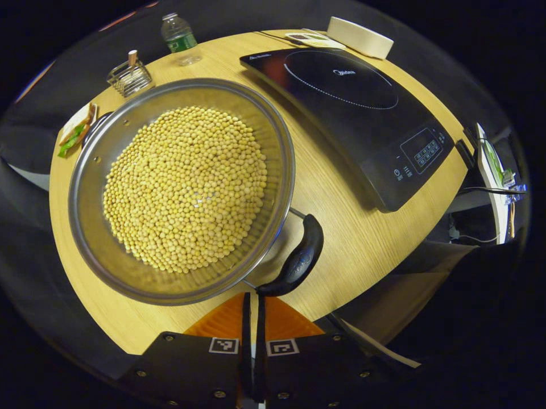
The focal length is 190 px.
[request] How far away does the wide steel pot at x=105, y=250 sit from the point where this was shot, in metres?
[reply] About 0.13 m.
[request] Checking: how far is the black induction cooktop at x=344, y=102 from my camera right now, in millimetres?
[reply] About 170 mm.
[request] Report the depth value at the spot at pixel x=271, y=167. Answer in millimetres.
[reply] About 176 mm.
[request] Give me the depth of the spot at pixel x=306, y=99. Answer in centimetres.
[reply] About 17 cm.
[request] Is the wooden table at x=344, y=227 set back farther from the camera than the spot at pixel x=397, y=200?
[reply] Yes.
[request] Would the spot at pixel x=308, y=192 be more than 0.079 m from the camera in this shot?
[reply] Yes.
